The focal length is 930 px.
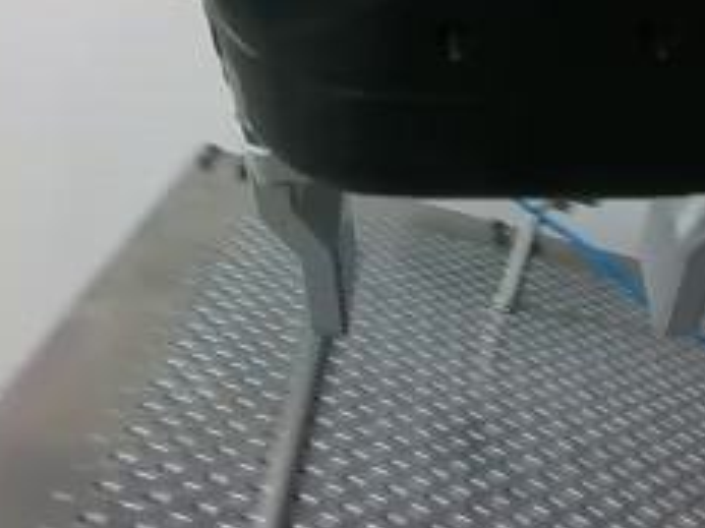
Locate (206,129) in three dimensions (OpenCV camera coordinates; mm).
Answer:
(-191, -176, 1241)

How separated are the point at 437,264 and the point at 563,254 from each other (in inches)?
5.28

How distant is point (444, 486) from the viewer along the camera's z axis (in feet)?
1.455

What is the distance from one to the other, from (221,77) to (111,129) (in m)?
0.167

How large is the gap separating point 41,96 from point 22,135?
6.4 centimetres

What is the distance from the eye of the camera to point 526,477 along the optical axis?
0.465 meters

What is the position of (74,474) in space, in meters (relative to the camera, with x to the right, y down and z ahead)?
(-0.115, 0.087, 0.398)

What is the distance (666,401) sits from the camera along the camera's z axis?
56.9 cm

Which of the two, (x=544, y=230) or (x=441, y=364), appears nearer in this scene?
(x=441, y=364)

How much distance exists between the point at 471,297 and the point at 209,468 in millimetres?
270

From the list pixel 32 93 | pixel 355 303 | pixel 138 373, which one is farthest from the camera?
pixel 32 93

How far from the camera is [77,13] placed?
1193 millimetres

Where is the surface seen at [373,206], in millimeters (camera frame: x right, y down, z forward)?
(17, -47, 750)

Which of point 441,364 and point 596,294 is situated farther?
point 596,294

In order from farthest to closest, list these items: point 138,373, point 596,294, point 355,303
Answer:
point 596,294
point 355,303
point 138,373

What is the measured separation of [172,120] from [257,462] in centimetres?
87.6

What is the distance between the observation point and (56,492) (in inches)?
15.18

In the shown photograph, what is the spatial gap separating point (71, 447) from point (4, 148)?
0.962 m

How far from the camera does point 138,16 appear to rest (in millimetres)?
1186

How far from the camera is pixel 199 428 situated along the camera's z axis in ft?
1.450

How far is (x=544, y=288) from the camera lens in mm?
681

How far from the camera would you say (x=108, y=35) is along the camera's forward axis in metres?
1.200

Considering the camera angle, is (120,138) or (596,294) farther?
(120,138)
